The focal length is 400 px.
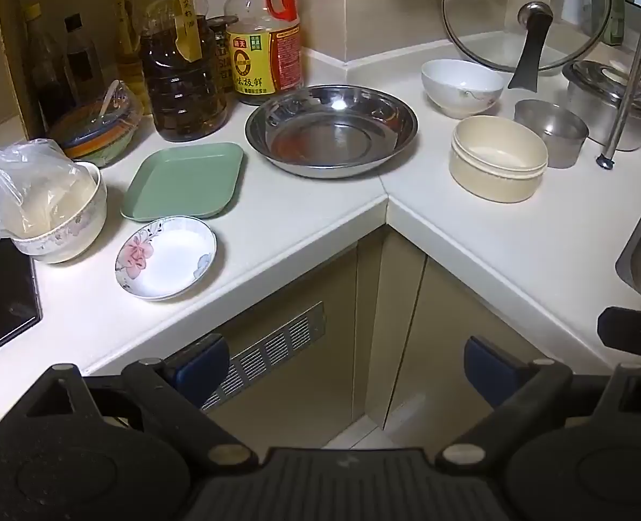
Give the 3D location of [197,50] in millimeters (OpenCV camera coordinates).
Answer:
(-163, -266, 446)

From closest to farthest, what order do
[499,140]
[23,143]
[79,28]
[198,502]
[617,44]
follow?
1. [198,502]
2. [23,143]
3. [499,140]
4. [79,28]
5. [617,44]

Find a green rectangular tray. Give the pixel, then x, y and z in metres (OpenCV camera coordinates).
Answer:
(183, 181), at (-0.168, -0.095, 0.461)

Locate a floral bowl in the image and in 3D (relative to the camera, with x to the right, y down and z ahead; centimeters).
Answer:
(68,224), at (-24.9, -3.2, 33.6)

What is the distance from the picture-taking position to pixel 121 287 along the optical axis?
32.8cm

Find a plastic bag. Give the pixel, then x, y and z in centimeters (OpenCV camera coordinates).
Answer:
(13, 192), at (-29.7, -6.0, 29.6)

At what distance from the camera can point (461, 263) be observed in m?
0.38

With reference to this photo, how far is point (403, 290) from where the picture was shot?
533 millimetres

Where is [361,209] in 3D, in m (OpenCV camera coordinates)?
(0.043, -0.053, 0.414)

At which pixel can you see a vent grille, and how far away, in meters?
(271,348), 0.504 meters

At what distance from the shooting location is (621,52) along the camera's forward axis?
0.55 m

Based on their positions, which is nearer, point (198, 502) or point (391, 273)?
point (198, 502)

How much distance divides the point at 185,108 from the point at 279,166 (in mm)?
177

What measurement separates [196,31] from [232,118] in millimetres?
160

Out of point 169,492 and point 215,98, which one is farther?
point 215,98

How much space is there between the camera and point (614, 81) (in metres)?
0.45

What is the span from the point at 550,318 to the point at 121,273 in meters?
0.40

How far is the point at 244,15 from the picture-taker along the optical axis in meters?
0.49

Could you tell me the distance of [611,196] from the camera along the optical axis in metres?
0.42

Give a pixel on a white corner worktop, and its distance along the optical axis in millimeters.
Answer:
(303,245), 385 millimeters

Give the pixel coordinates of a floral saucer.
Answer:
(164, 257)

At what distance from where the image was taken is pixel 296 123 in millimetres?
531

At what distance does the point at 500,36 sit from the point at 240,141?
2.110 feet
